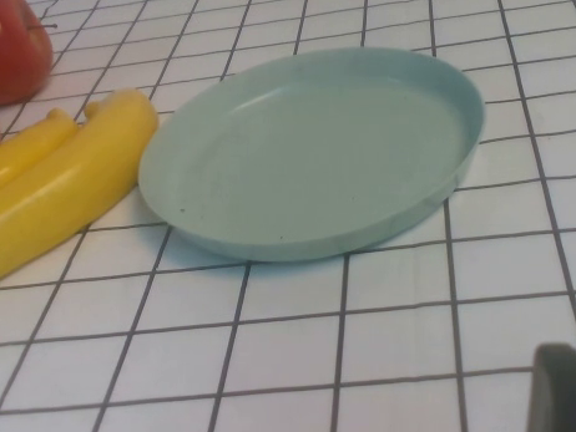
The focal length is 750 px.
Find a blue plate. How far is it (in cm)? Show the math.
Pixel: (313, 151)
Edge pixels: (142, 192), (484, 120)
Size in the image = √((484 − 142)² + (192 − 120)²) = 349 px
Physical size ≈ 18.8 cm
Distance = focal length × physical size ÷ size in the image = 750 × 18.8 ÷ 349 = 40.4 cm
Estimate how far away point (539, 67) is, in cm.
47.7
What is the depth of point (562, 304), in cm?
31.9
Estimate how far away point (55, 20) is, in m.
0.687
